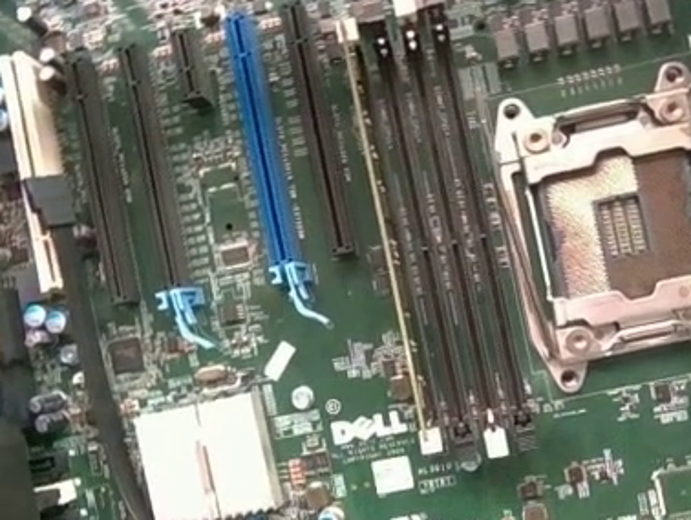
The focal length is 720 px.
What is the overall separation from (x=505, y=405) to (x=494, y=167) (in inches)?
3.23

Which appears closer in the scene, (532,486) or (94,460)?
(532,486)

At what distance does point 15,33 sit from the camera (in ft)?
0.944

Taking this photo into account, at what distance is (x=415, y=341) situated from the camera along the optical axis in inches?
9.72

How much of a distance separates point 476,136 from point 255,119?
0.078 meters

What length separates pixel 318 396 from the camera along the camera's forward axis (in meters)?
0.256

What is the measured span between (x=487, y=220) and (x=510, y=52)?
5.8cm

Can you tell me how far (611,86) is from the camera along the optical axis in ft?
0.812

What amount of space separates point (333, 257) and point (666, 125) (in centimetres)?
12.2

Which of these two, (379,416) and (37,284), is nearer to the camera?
(379,416)

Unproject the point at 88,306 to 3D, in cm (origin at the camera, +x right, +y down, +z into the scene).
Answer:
(-9.1, 1.7, 26.2)

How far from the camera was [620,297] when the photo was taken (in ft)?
0.773

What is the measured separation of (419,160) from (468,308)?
0.055 m

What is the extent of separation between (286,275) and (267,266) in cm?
1.6

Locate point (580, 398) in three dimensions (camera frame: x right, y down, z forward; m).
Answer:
(0.081, 0.048, 0.240)

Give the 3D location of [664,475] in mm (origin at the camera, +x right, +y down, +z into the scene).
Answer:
(109, 73, 233)

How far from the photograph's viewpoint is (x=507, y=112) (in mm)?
253

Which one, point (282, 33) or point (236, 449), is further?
point (282, 33)

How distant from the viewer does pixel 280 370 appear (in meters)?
0.259

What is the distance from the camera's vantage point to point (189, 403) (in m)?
0.264

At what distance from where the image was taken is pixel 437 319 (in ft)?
0.811
